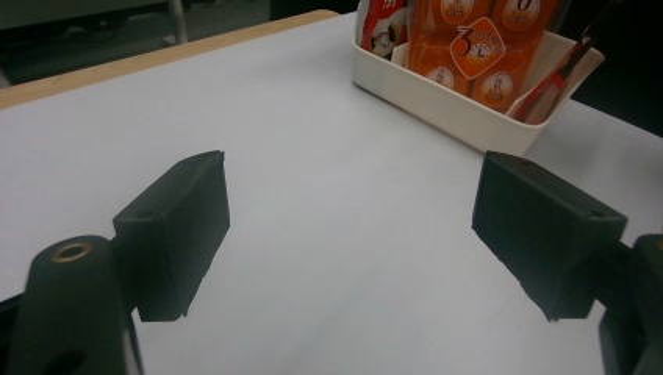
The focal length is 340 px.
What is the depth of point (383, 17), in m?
0.36
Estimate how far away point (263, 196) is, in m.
0.28
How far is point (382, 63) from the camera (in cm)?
36.6
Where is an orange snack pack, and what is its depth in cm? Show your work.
Pixel: (487, 32)
Edge pixels: (408, 56), (530, 56)
Span in pixels = 530 − 408 = 122 px
Physical span ≈ 13.1 cm
Depth = focal length × physical span ÷ span in pixels = 340 × 13.1 ÷ 122 = 36.5 cm
